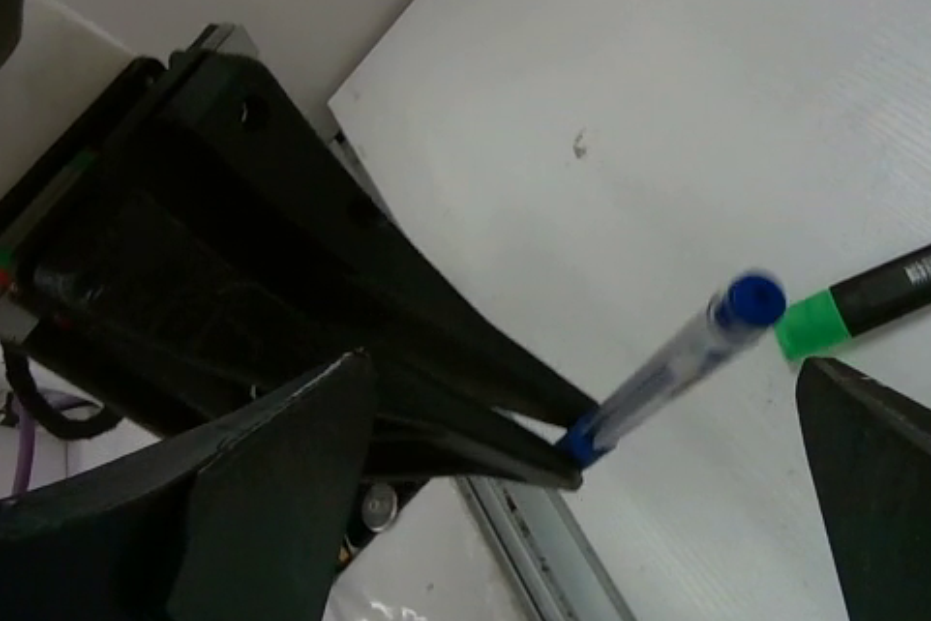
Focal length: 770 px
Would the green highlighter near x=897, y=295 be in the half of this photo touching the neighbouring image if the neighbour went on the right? yes
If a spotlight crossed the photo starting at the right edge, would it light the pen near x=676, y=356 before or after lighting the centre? before
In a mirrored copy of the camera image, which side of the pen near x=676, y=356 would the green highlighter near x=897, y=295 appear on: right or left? left
